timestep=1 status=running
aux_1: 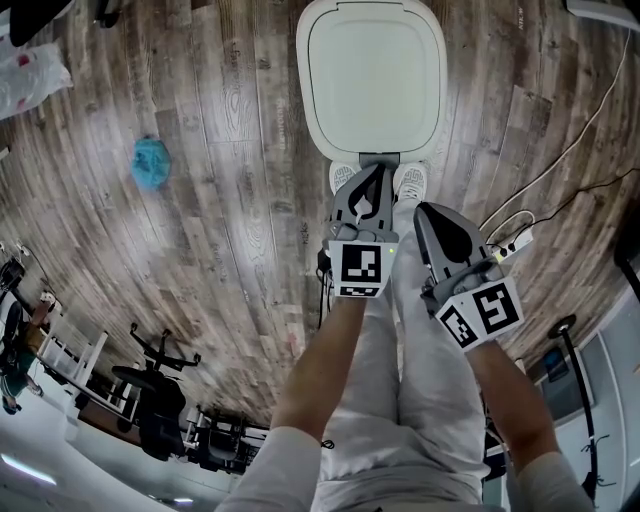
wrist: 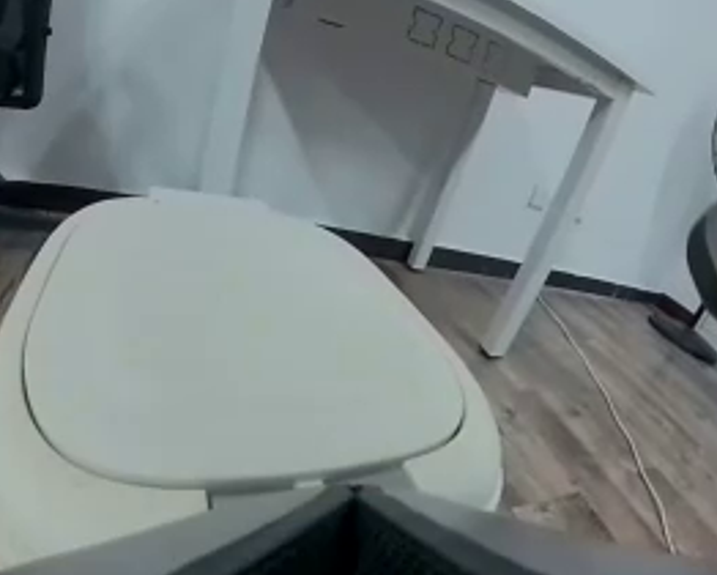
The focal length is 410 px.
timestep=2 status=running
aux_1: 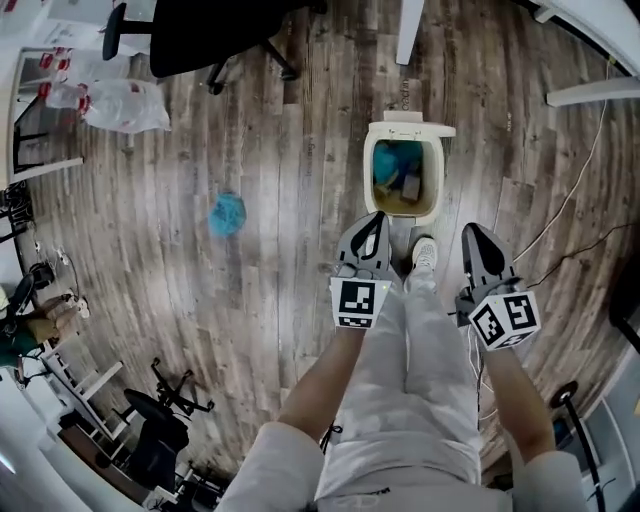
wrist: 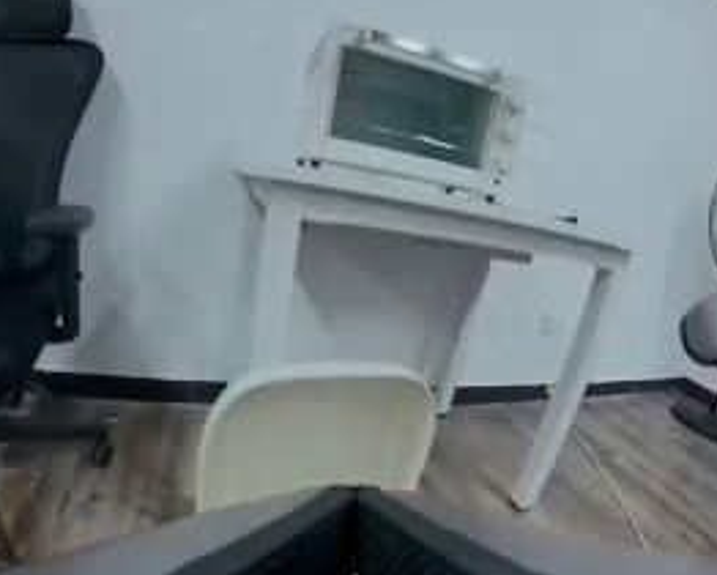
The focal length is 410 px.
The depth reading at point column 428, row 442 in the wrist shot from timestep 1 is 153 mm.
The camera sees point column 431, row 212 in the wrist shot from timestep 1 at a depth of 1385 mm.
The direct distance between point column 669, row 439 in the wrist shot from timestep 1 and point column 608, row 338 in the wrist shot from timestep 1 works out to 565 mm.
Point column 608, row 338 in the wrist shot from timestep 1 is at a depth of 1456 mm.
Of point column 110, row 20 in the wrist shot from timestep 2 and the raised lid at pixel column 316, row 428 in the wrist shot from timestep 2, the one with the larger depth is point column 110, row 20 in the wrist shot from timestep 2.
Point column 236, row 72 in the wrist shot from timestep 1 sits 532 mm from the camera.
